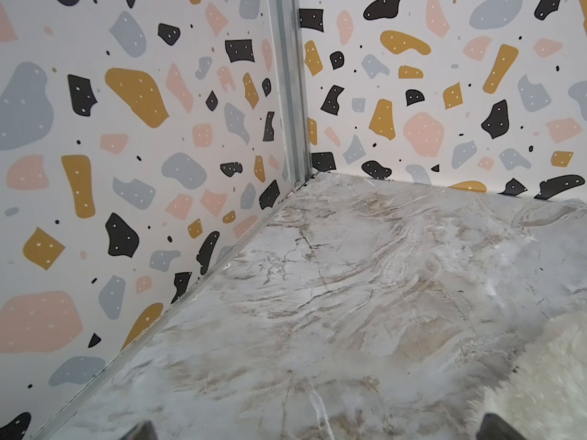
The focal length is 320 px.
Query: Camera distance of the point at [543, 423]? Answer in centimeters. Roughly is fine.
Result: 14 cm
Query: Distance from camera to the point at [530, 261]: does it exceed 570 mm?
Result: no
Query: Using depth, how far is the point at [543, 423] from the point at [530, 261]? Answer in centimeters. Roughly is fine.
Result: 20 cm
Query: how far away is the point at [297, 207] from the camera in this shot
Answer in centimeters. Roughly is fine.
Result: 45 cm
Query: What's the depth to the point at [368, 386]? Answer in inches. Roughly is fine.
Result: 9 in
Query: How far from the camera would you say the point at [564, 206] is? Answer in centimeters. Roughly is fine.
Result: 38 cm
